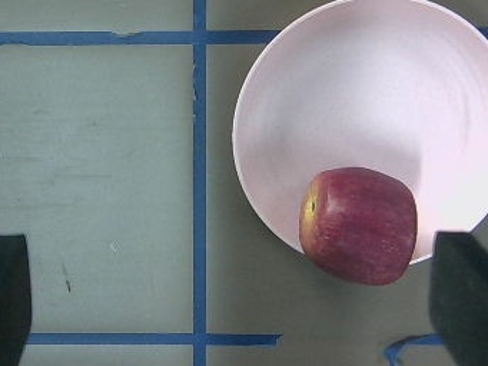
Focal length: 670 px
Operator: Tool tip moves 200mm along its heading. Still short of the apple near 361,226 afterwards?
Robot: yes
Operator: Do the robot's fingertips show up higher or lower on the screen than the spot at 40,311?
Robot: The robot's fingertips are higher in the image.
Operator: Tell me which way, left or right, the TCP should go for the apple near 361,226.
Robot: From what I can see, right.
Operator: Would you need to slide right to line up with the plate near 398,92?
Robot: yes
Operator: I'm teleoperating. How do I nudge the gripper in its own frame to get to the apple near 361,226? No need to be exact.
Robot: The hand-frame displacement from the fingertips to the apple near 361,226 is 97mm right, 101mm down and 251mm forward.
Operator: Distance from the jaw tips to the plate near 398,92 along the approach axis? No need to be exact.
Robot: 325mm from the fingertips.
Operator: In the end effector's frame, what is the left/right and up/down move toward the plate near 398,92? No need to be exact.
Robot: It's 137mm right and 30mm down in the gripper's frame.
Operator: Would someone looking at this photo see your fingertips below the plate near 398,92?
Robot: Yes.
